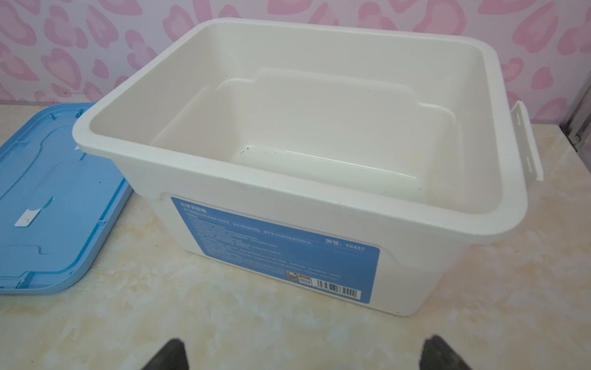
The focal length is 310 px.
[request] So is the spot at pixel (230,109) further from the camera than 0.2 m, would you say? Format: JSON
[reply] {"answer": true}
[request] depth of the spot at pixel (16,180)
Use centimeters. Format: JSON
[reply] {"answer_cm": 46.3}
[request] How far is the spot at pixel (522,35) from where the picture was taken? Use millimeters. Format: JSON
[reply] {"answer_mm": 433}
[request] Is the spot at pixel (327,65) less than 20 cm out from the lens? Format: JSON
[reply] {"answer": false}
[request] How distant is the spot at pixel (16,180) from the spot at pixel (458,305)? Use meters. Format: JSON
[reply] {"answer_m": 0.603}
